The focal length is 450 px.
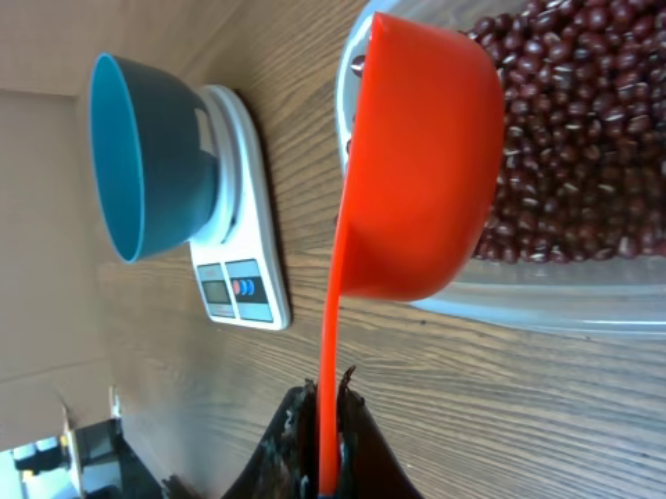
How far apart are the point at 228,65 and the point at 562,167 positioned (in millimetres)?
338

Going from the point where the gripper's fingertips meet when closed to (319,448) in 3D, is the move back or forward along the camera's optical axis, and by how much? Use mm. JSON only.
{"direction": "back", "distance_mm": 26}

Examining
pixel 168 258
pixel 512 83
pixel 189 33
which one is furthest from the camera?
pixel 168 258

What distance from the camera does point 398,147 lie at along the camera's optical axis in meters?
0.092

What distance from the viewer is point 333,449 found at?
0.069 metres

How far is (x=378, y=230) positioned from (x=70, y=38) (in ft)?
2.894

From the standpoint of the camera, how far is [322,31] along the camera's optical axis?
295 mm

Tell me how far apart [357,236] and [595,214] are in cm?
9.7

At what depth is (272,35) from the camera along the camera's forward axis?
1.124 ft

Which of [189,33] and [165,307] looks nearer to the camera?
[189,33]

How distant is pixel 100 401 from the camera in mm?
1083

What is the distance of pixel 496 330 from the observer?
8.68 inches

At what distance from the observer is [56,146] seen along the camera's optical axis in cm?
101.2

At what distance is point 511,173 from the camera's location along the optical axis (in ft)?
0.543

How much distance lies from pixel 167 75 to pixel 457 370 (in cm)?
29.6

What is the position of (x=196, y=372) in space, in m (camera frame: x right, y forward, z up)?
(-0.179, 0.591, -0.161)

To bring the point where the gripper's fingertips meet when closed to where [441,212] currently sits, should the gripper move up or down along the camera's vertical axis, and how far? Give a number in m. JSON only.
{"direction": "up", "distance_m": 0.042}

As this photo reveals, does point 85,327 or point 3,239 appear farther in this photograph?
point 85,327

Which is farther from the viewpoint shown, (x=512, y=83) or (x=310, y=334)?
(x=310, y=334)

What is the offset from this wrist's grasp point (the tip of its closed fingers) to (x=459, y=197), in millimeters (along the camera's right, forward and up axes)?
(27, 1, 46)

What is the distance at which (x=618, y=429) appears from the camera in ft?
0.594

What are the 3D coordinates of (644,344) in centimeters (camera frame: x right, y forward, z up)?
(11.8, 16.9, -3.6)

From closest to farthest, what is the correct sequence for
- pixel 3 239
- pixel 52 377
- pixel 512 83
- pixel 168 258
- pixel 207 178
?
1. pixel 512 83
2. pixel 207 178
3. pixel 168 258
4. pixel 3 239
5. pixel 52 377

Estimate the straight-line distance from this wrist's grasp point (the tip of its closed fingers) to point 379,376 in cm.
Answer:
20.9

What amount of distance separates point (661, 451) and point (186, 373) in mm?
570

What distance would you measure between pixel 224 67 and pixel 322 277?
0.226 metres

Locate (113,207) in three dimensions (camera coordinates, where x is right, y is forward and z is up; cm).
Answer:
(-21.0, 43.0, 4.1)
